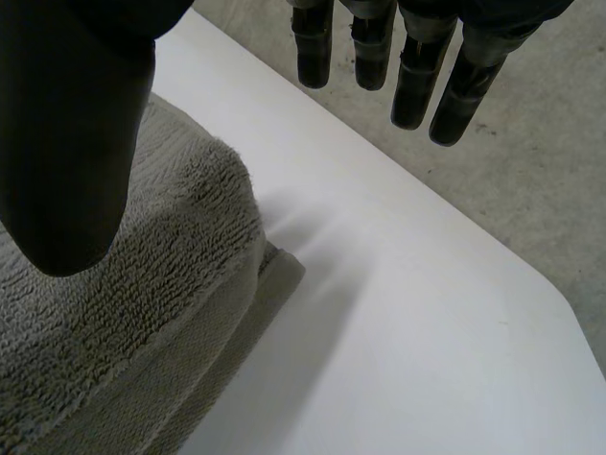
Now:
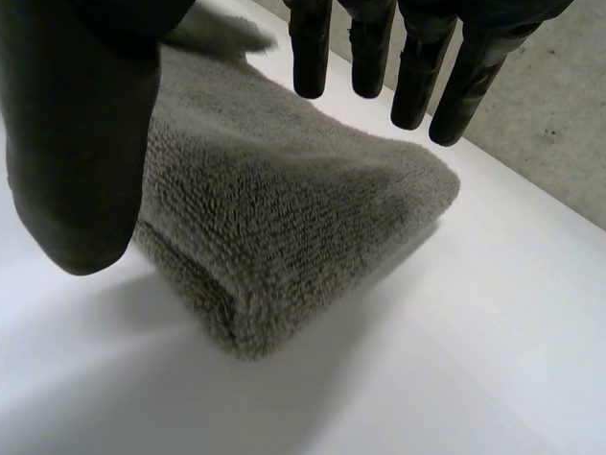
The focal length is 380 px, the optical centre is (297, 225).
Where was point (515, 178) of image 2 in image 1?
[315, 110]
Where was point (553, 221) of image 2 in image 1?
[341, 153]
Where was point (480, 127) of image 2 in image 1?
[286, 55]
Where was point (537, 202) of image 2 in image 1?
[330, 134]
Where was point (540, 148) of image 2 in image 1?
[342, 78]
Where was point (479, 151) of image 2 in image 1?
[283, 81]
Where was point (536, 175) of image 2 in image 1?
[340, 108]
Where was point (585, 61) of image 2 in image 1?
out of view
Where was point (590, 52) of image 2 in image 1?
out of view
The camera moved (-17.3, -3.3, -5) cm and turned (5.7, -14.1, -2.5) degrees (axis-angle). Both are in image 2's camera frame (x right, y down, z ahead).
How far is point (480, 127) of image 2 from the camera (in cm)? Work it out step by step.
Match in image 1: (286, 55)
Lens distortion: small
Corrected for the turn = (286, 55) rotated by (-5.7, 14.1, 2.5) degrees = (386, 97)
Parallax in x = 386 − 480 = -94 px
Pixels from centre = 386 − 297 = 89 px
Depth = (focal length × move right − pixels from centre × move ahead) / parallax = (380 × (-17.3) − 89 × (-5)) / (-94) = (-6574 − (-445)) / (-94) = -6129 / (-94) = 65.2 cm
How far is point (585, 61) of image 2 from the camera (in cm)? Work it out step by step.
Match in image 1: out of view, so can't triangulate
Depth ≈ 53.8 cm
